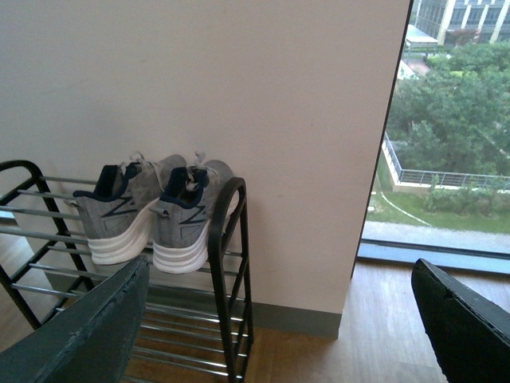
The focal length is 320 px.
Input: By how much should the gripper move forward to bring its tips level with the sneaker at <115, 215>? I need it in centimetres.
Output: Projected onto the approach axis, the distance from the fingertips to the sneaker at <115, 215> comes to 26.6 cm.
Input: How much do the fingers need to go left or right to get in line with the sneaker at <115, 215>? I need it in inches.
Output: The lateral move that lines the hand up with the sneaker at <115, 215> is 7.5 in to the left.
